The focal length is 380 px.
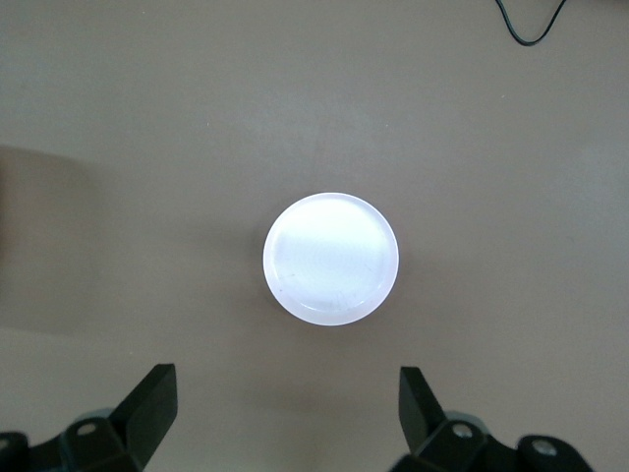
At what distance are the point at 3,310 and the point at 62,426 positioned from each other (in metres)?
0.19

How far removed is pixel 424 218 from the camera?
0.53m

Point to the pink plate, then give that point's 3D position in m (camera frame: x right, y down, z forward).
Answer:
(332,257), at (0.022, 0.027, 0.527)

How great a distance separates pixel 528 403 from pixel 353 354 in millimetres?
272

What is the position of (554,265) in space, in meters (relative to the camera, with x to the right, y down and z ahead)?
(0.336, 0.039, 0.533)

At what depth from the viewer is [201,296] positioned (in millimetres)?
538

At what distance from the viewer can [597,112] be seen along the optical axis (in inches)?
19.93

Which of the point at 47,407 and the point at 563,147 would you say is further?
the point at 47,407

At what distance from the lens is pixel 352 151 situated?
513 mm

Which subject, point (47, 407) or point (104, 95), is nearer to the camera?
point (104, 95)

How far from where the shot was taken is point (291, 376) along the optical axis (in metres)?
0.55

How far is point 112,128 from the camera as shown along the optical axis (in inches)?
19.98

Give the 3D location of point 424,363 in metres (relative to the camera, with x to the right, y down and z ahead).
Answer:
(0.155, 0.183, 0.551)

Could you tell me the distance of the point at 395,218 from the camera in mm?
525

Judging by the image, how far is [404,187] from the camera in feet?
1.70

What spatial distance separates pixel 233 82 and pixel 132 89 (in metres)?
0.14

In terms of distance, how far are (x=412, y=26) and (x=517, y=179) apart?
0.814ft
